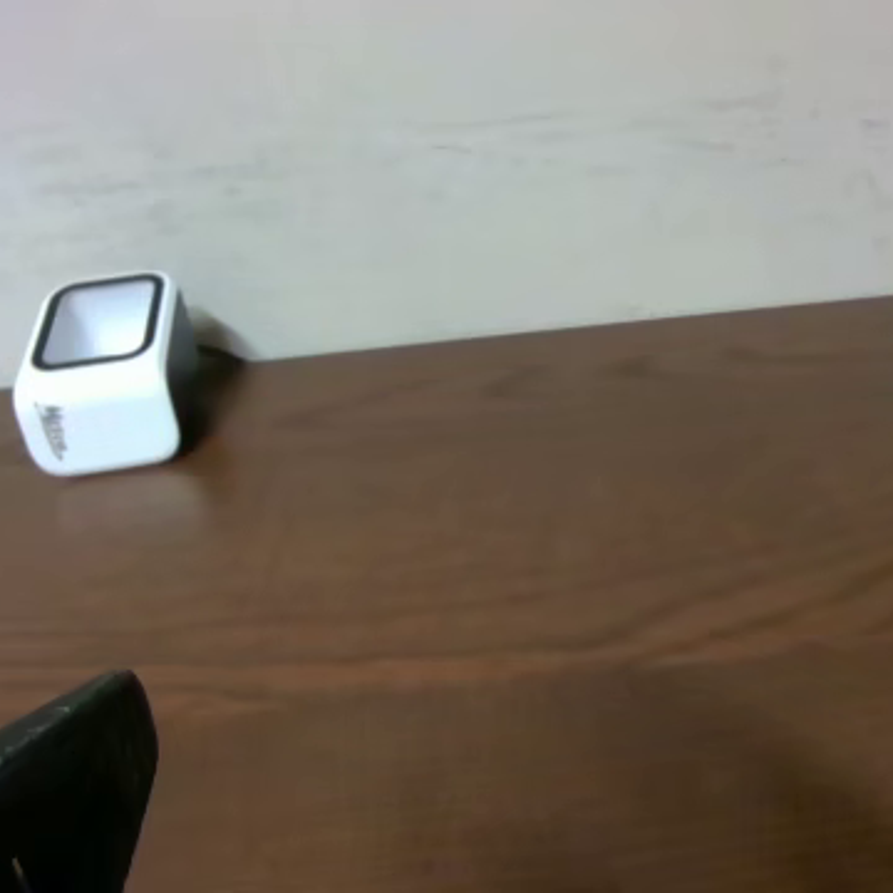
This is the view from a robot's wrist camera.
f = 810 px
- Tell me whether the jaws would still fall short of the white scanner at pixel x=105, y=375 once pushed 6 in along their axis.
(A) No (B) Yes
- (B)
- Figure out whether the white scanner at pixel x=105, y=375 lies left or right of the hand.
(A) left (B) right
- (A)
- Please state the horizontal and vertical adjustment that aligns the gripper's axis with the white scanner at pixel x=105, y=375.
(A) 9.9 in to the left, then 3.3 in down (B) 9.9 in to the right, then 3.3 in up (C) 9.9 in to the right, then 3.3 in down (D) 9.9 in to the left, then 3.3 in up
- (A)
